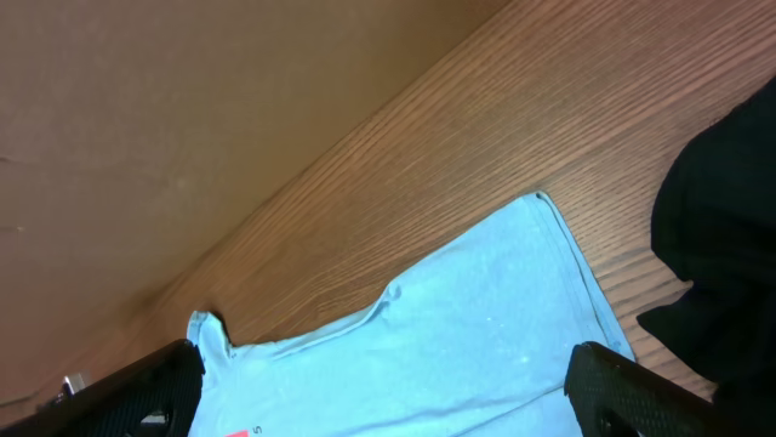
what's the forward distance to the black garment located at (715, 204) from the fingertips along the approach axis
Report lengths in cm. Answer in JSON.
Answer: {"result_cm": 17.7}
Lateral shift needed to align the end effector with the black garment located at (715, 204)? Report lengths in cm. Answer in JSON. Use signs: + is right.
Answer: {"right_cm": 22.6}
